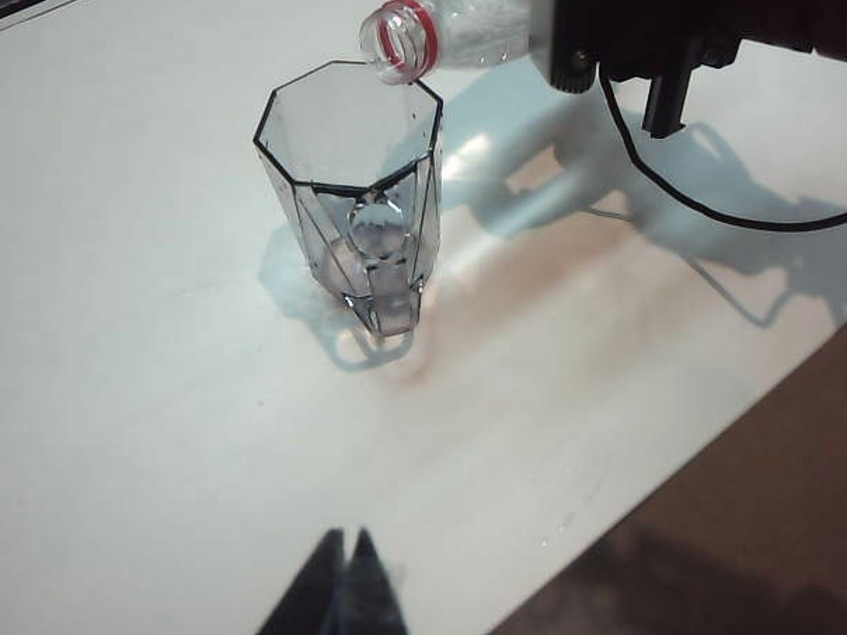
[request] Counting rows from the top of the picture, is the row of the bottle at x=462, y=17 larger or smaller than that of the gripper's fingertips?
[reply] smaller
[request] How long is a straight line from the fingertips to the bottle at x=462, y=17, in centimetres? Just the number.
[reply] 23.6
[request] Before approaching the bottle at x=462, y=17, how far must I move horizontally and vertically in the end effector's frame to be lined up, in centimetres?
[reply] 2.9 right and 5.3 up
